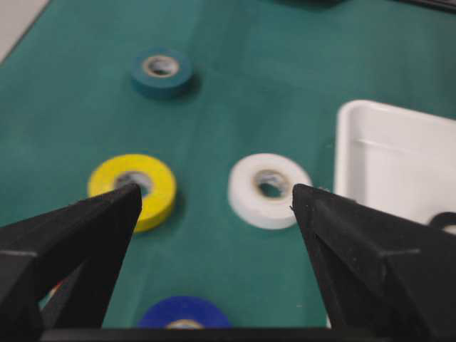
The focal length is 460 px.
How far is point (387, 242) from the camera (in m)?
0.09
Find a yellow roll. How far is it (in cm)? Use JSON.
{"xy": [159, 201], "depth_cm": 40.5}
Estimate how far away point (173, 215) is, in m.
0.42
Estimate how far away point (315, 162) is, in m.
0.48
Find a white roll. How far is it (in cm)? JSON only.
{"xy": [265, 211], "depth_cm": 41.3}
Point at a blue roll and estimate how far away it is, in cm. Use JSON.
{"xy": [162, 71], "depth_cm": 52.6}
